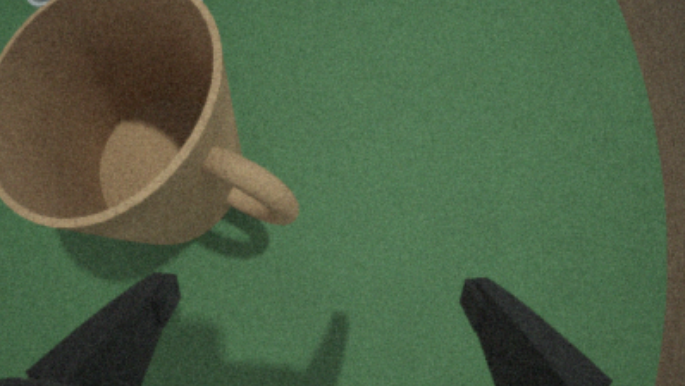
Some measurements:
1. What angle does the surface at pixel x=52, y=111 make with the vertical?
approximately 0 deg
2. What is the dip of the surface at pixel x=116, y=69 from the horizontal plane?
approximately 90 deg
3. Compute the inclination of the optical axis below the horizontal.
approximately 74 deg
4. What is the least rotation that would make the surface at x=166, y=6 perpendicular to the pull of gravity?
approximately 90 deg
